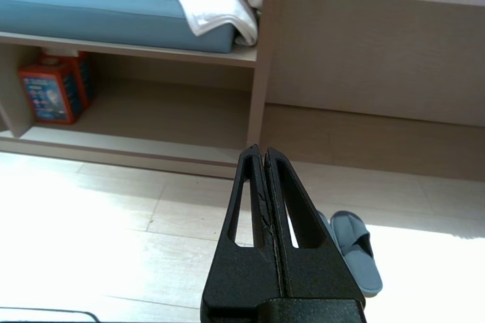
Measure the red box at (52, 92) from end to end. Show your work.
Actual size ≈ 20.5 cm
Edges: (43, 64), (62, 123)
Apparent size = √((62 - 43)² + (123 - 64)²) = 62 px
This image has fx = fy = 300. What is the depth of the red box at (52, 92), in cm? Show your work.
Depth = focal length · actual size / apparent size = 300 · 20.5 / 62 = 99.2 cm
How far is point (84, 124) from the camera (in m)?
1.09
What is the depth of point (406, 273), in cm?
81.5
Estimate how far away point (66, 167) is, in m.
1.03
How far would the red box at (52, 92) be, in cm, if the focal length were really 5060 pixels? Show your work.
Depth = focal length · actual size / apparent size = 5060 · 20.5 / 62 = 1673.1 cm
